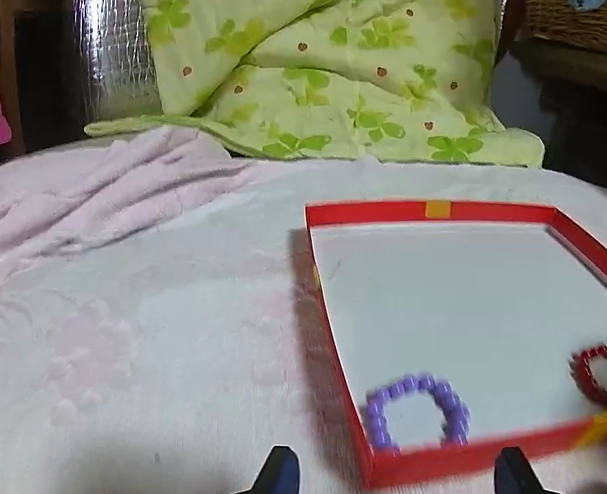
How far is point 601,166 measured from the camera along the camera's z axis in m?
0.92

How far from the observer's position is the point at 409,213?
15.45 inches

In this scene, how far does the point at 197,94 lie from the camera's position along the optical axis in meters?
0.81

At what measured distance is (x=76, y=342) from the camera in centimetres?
28.1

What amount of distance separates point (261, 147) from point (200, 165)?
0.15 meters

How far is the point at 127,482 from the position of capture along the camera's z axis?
18.0 centimetres

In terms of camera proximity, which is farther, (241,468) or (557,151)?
(557,151)

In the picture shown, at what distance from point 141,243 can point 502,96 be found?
0.94 meters

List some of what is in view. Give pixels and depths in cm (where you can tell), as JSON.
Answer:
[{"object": "green clover quilt", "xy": [312, 12], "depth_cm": 80.5}, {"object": "red-walled tray", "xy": [442, 209], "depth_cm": 39.4}, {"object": "purple bead bracelet", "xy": [418, 411]}]

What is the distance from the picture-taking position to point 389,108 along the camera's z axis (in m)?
0.77

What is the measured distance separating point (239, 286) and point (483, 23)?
857mm

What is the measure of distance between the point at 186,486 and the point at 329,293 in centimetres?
16.6

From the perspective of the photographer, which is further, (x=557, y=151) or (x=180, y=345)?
(x=557, y=151)

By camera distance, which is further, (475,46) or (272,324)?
(475,46)

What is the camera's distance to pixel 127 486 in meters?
0.18

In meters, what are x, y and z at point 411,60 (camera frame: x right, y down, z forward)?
(0.195, -0.391, 0.788)

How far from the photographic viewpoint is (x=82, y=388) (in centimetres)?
23.9

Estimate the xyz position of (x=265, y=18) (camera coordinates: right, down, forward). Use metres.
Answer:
(-0.096, -0.460, 0.757)
